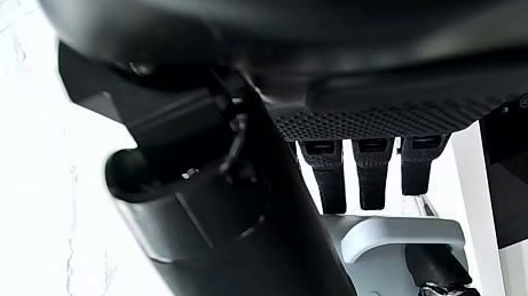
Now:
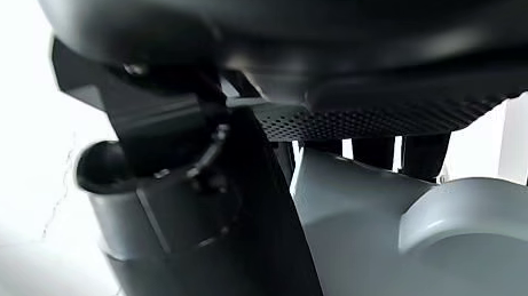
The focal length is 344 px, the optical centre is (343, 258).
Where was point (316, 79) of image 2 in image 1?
on the gripper
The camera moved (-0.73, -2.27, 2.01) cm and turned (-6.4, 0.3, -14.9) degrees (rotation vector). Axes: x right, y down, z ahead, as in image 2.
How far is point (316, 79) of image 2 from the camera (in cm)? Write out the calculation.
Same point in image 1: it moves with the camera, so can't triangulate
Depth by eye: about 5.0 cm
